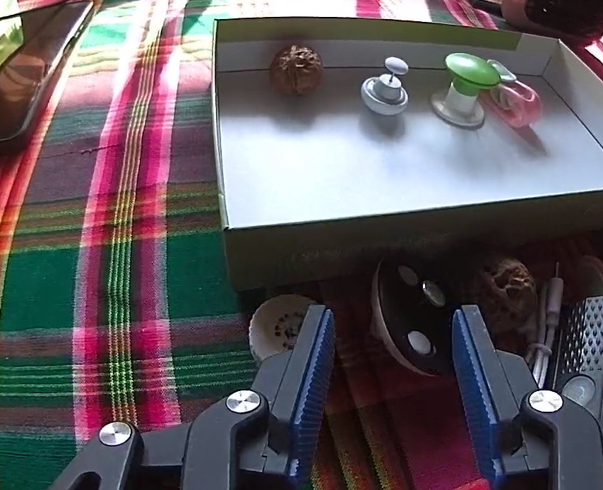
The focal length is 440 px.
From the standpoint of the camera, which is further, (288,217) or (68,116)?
(68,116)

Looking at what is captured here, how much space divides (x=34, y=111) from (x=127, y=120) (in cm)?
5.8

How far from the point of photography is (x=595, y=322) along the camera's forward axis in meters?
0.13

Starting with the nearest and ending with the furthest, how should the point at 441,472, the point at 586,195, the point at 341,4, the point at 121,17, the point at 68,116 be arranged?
the point at 441,472, the point at 586,195, the point at 68,116, the point at 121,17, the point at 341,4

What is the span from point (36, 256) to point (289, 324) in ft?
0.38

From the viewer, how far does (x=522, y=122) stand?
22.6 cm

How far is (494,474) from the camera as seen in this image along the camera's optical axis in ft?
0.21

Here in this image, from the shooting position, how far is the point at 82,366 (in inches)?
5.47

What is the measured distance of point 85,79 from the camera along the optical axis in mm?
235

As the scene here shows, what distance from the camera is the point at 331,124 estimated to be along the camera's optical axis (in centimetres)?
21.7

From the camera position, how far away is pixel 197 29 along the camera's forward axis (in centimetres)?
27.0

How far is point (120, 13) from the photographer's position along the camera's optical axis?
0.938 feet

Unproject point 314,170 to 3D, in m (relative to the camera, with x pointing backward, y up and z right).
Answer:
(-0.198, 0.034, 0.006)

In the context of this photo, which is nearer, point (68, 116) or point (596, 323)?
point (596, 323)

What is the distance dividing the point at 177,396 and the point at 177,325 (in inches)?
1.03

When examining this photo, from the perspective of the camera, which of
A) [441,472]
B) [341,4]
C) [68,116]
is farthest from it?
[341,4]

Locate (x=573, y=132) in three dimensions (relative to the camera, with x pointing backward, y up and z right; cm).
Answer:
(-23.7, 7.3, 17.6)

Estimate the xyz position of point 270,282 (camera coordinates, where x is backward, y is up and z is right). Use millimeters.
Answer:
(-154, -13, -11)

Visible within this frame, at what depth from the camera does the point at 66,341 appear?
144 millimetres

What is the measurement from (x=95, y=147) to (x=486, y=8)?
36.6cm

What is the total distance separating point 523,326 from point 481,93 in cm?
17.1

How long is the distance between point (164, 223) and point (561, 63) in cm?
28.0

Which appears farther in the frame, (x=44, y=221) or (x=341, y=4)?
(x=341, y=4)
